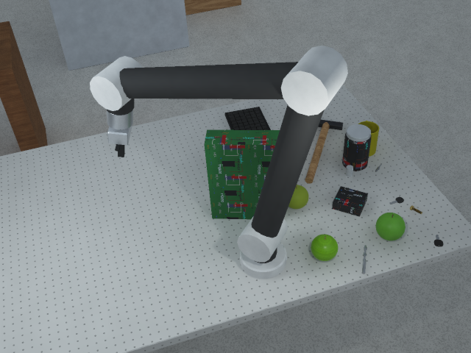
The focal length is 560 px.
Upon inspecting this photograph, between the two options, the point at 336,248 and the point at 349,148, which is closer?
the point at 336,248

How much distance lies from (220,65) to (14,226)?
2.870ft

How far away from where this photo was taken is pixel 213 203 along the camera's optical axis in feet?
5.227

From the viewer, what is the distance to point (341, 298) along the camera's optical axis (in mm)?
2223

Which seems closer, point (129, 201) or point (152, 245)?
point (152, 245)

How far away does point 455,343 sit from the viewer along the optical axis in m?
2.048

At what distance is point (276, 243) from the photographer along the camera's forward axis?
1.406 metres

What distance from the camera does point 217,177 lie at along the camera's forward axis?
1.527 metres

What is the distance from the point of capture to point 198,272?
148.9cm

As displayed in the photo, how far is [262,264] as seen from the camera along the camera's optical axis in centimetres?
145.4

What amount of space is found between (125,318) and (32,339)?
0.227 meters

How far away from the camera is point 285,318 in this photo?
216.3 centimetres

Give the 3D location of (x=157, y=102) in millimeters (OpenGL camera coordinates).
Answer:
(-468, 442, -3337)

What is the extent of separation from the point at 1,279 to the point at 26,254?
96 mm

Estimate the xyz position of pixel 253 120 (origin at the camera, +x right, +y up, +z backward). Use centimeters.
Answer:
(6.3, 19.8, -196.6)

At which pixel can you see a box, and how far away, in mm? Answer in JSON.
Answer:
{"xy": [349, 201], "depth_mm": 1623}

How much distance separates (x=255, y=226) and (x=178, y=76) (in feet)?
1.372

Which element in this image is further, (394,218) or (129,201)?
(129,201)
